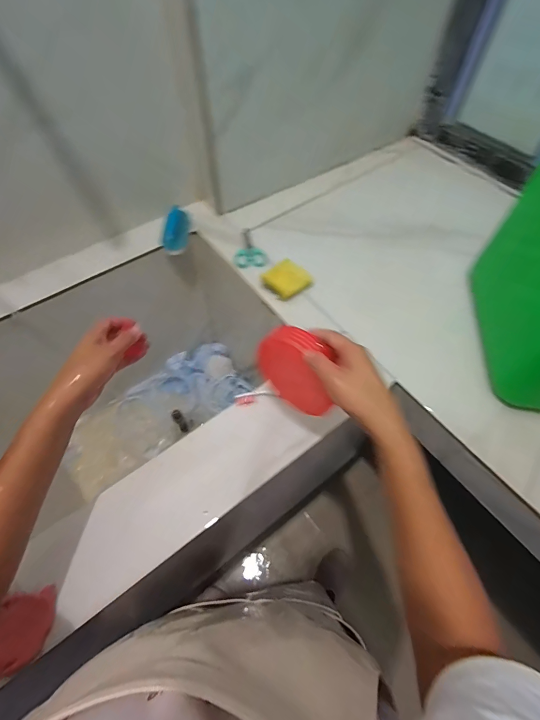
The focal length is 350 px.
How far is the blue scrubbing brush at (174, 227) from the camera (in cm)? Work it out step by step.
Edge pixels: (180, 208), (172, 255)
Actual size across the view ~ 10.3 cm
Apparent size = sqrt((180 - 172)**2 + (255 - 208)**2) = 48 px
Distance from the camera = focal length * actual size / apparent size = 350 * 10.3 / 48 = 75.1 cm
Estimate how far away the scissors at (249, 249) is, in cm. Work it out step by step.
Edge pixels: (247, 229), (247, 268)
Actual size across the view ~ 8.6 cm
Apparent size = 268 - 229 = 39 px
Distance from the camera = focal length * actual size / apparent size = 350 * 8.6 / 39 = 77.2 cm
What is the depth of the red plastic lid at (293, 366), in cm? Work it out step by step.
Edge pixels: (298, 327), (298, 411)
Actual size across the view ~ 10.6 cm
Apparent size = 411 - 327 = 84 px
Distance from the camera = focal length * actual size / apparent size = 350 * 10.6 / 84 = 44.2 cm
